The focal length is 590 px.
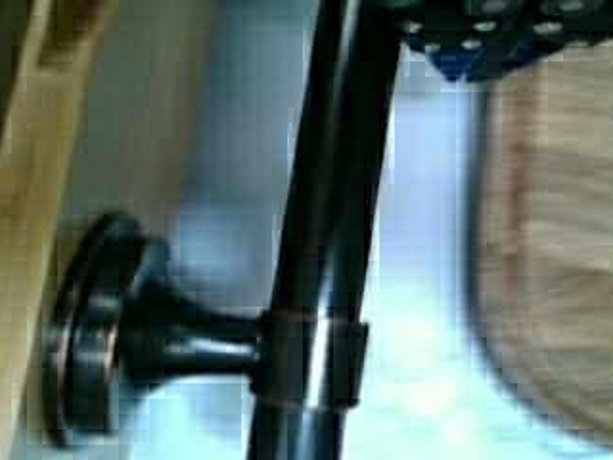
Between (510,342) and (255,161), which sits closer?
(510,342)

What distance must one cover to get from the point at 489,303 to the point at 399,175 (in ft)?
0.196

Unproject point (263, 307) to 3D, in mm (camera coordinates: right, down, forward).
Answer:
(-16, 29, 225)

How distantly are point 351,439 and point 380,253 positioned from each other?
70 mm

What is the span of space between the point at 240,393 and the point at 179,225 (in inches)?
2.62

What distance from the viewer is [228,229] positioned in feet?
0.745

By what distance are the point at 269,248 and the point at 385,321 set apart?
0.052 m

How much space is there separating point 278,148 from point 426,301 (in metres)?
0.082

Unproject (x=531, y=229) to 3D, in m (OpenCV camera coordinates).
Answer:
(0.082, 0.000, 0.210)

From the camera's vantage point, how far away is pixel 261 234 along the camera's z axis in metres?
0.226

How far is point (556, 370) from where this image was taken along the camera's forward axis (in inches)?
8.19

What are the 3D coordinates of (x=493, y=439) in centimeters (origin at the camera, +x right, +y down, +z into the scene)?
(7.0, 7.9, 21.8)

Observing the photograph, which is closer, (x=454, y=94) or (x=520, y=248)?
(x=520, y=248)

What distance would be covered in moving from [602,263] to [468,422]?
7.7cm

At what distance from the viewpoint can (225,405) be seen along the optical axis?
219 millimetres

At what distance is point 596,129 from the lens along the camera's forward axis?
0.214m

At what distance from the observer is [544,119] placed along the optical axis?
214mm

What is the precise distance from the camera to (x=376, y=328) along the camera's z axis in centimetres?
22.3

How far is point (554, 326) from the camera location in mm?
208

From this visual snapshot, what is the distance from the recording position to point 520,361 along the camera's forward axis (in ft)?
0.683
